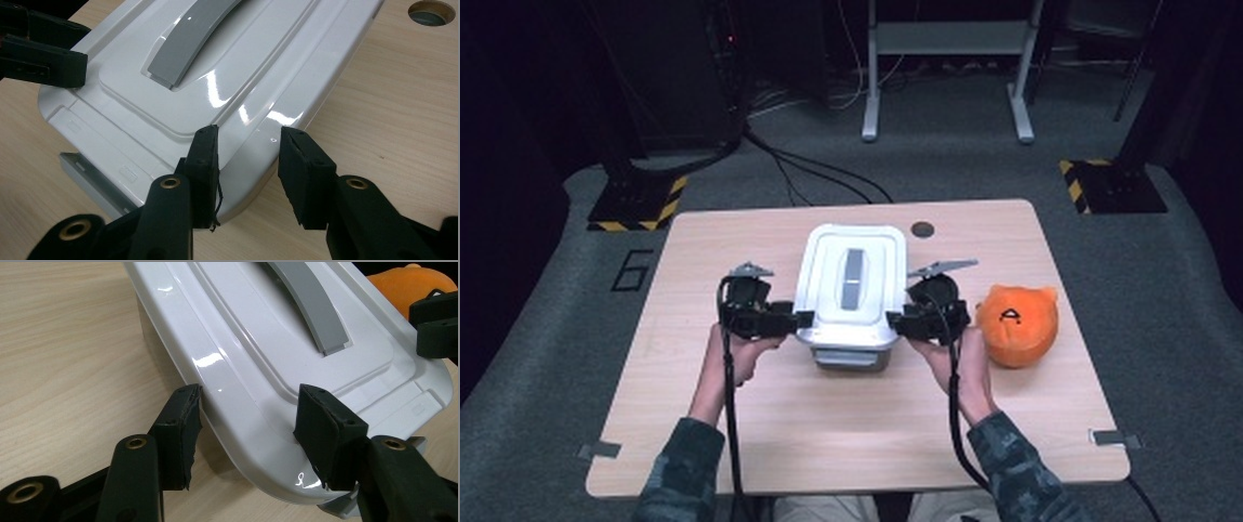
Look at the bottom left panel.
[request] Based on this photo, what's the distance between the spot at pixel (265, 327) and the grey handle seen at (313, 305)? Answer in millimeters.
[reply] 34mm
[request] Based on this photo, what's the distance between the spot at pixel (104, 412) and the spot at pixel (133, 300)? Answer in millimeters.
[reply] 150mm
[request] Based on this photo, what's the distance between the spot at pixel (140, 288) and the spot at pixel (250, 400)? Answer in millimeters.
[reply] 90mm
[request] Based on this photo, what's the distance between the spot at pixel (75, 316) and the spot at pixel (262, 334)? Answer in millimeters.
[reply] 235mm
